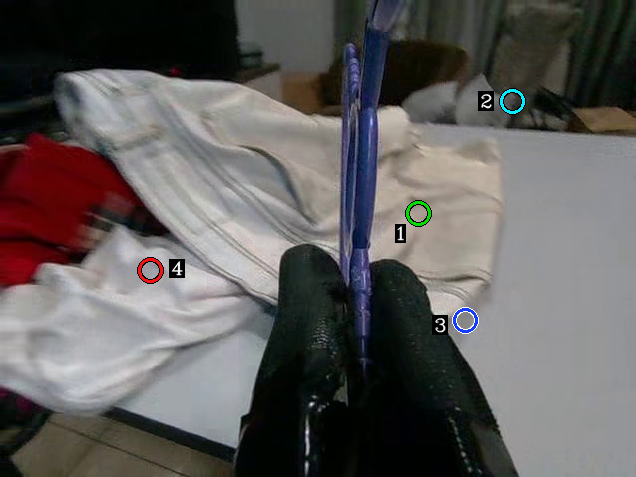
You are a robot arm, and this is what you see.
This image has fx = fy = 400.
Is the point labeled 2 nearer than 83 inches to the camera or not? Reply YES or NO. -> YES
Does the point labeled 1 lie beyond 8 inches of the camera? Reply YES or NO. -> YES
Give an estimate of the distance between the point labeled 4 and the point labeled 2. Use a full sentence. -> A straight line from the point labeled 4 to the point labeled 2 would be 48.1 inches long.
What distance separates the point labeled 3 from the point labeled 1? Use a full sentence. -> The estimated distance from the point labeled 1 to the point labeled 3 is 5.7 inches.
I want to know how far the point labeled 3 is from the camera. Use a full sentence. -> The camera is separated from the point labeled 3 by 11.4 inches.
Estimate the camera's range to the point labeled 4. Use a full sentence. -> The picture puts the point labeled 4 at a depth of 11.3 inches.
